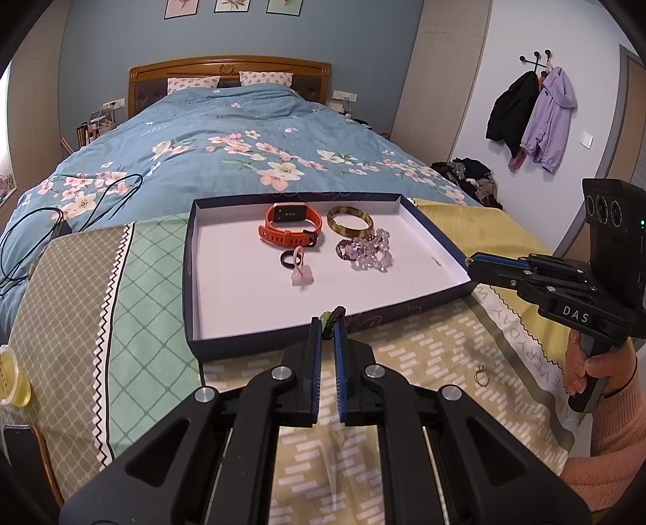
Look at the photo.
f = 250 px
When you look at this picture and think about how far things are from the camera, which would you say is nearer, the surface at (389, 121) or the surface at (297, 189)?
The surface at (297, 189) is closest.

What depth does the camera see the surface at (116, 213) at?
Maybe 36.4 cm.

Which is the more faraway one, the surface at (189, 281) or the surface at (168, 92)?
I'd go with the surface at (168, 92).

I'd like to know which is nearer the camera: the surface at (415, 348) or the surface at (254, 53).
That would be the surface at (415, 348).

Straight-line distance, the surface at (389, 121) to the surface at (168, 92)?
My estimate is 224.2 cm.

